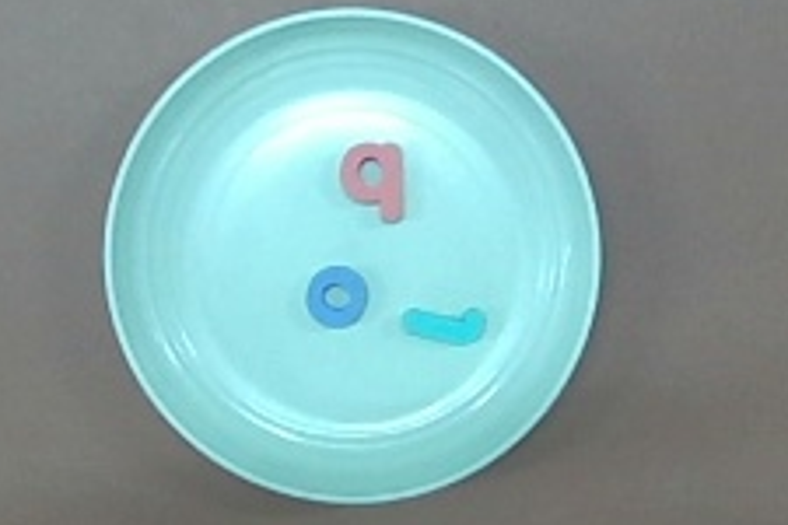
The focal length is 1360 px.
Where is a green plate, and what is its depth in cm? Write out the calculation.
Position in the image: (351, 218)
Edges: (106, 257), (600, 257)
Apparent span = 600 - 106 = 494 px
Actual span ≈ 19.7 cm
Distance from the camera = focal length * actual span / apparent span = 1360 * 19.7 / 494 = 54.2 cm
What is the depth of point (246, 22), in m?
0.554
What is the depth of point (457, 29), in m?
0.554
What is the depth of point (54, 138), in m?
0.560
